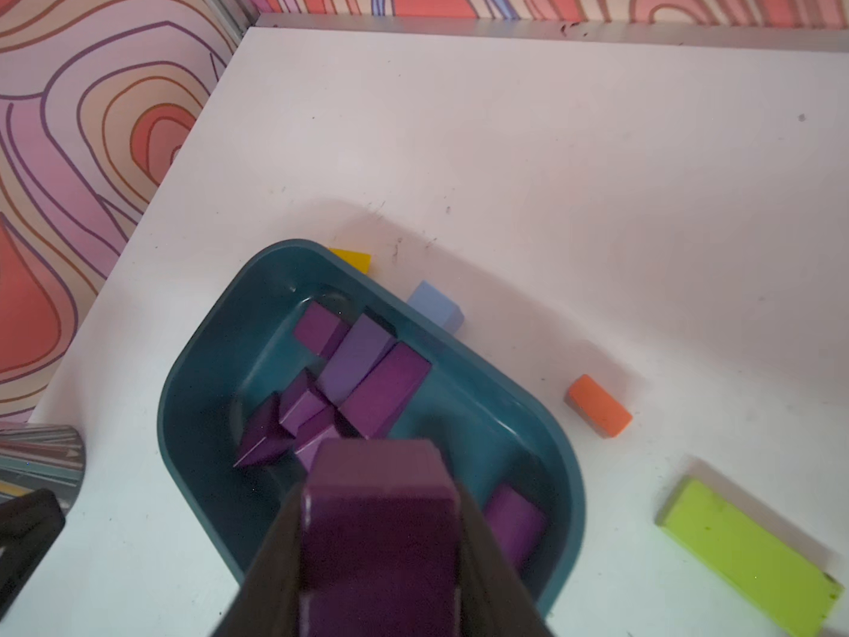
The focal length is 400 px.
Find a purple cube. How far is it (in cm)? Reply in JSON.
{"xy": [378, 400], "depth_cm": 26.9}
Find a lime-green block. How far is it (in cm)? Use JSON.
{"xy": [777, 580], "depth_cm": 18.3}
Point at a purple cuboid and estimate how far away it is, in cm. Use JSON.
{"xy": [381, 503], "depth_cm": 7.2}
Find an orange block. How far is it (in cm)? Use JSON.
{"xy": [590, 398], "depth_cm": 21.9}
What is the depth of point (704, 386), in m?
0.228
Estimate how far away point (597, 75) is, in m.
0.317
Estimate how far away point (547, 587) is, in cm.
17.4
